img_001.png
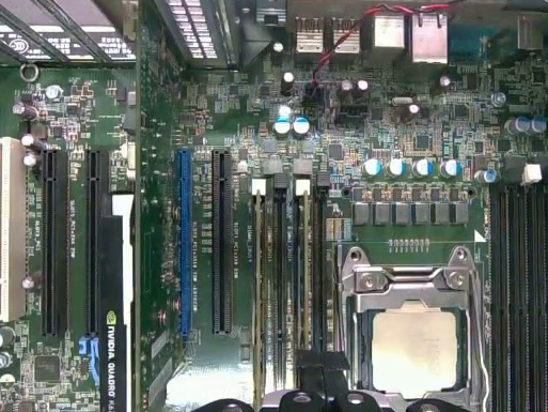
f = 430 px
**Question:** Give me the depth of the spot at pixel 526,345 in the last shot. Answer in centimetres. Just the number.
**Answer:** 21.3

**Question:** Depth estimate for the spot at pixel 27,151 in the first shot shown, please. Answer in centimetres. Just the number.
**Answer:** 21.1

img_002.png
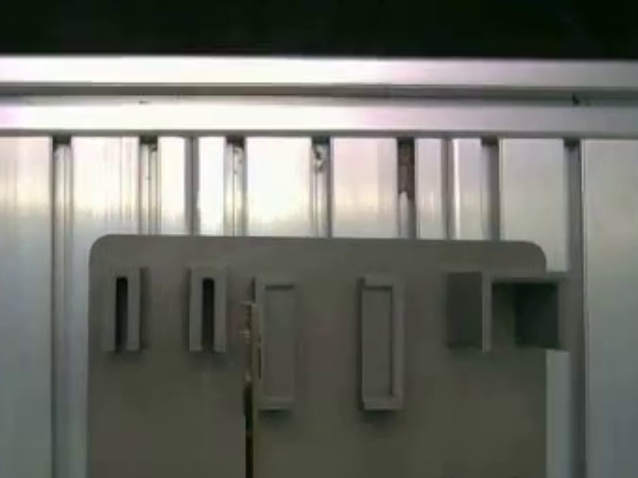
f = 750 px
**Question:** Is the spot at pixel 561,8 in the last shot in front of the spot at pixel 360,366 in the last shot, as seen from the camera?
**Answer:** Nope.

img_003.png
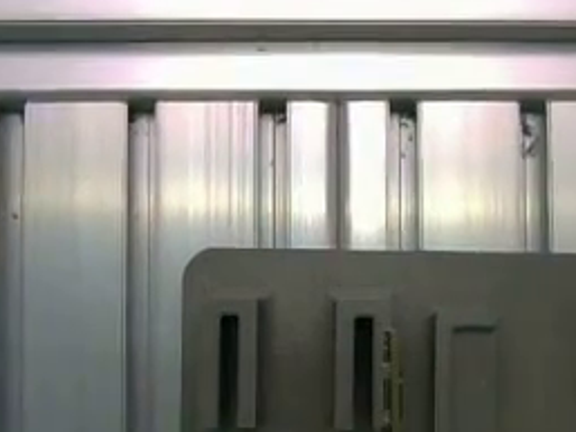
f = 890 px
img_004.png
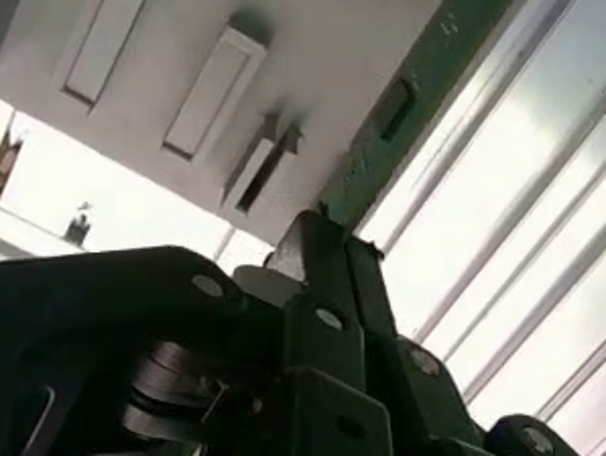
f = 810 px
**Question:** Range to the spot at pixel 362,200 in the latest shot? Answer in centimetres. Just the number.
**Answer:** 16.8

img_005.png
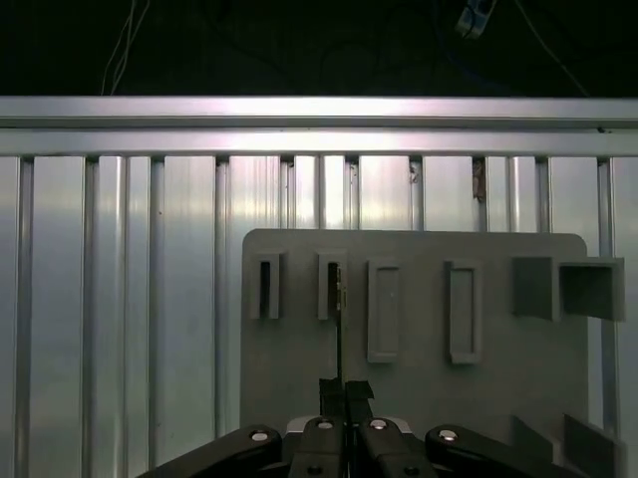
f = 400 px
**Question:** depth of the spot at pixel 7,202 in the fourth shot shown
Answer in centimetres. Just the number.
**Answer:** 35.1

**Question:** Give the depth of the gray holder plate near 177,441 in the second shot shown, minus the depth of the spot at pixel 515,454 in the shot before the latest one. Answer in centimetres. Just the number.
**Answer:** 20.3

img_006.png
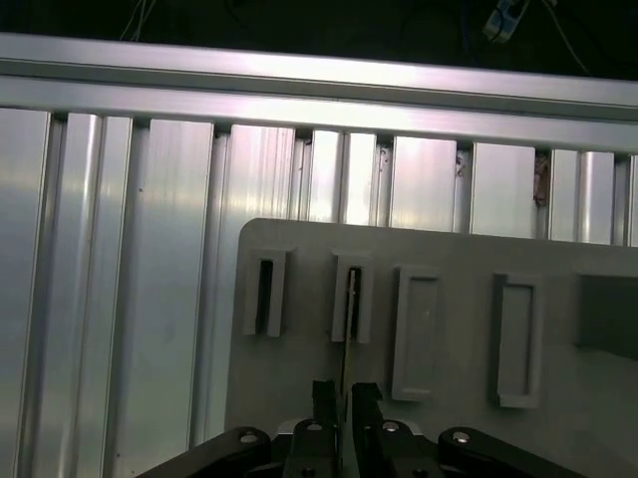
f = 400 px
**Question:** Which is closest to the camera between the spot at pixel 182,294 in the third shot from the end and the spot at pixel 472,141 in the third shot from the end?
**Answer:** spot at pixel 182,294 in the third shot from the end

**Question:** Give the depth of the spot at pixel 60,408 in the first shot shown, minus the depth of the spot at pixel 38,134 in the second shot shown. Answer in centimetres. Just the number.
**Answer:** -11.7

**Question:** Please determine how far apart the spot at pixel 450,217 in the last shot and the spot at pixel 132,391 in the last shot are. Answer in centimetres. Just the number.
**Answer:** 17.5

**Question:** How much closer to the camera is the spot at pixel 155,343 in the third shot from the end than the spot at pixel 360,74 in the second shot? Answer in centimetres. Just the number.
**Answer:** 24.9

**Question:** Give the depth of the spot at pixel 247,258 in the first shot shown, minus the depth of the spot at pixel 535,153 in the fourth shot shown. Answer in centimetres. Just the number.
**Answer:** -12.3

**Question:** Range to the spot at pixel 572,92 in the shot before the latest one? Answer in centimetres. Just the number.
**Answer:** 111.4

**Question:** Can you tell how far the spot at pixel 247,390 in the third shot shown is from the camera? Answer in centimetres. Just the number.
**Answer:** 23.6

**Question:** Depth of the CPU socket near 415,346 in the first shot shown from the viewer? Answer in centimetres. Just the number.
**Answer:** 20.8

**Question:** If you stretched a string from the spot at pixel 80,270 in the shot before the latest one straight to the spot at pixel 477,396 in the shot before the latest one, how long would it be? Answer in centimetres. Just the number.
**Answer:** 25.0

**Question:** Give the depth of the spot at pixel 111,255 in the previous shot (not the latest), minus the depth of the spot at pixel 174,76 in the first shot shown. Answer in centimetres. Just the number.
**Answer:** 4.7

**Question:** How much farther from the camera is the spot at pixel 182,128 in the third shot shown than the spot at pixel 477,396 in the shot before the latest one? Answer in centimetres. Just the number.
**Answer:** 4.4

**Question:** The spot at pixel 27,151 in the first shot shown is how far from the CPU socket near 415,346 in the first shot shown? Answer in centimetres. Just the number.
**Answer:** 21.4

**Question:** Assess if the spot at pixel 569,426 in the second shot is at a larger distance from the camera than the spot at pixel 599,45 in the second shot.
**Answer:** Nope.

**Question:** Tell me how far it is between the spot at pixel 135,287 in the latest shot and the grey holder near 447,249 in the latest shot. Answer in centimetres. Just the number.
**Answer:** 15.0

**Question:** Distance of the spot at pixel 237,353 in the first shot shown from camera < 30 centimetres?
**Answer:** Yep.

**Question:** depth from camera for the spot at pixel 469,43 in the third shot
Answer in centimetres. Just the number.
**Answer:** 27.8

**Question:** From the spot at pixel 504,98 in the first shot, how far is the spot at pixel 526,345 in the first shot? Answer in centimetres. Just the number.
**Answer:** 13.0

